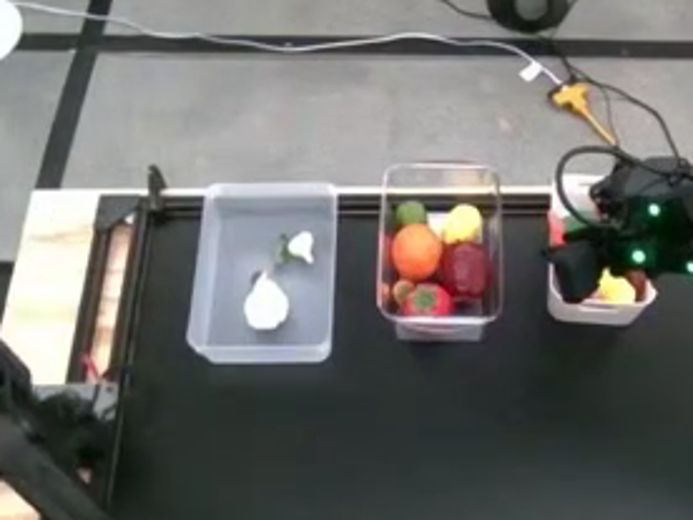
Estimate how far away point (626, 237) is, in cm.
86.0
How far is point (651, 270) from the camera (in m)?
0.854
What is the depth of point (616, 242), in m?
0.868
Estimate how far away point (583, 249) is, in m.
0.847
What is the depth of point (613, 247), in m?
0.871
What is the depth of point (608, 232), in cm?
86.4
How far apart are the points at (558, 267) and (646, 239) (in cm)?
9.6
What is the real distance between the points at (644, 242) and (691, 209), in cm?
8.0
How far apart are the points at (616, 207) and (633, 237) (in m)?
0.046
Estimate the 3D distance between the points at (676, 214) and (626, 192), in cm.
9.4
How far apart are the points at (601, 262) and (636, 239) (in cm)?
5.4
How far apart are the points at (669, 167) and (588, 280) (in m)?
0.146
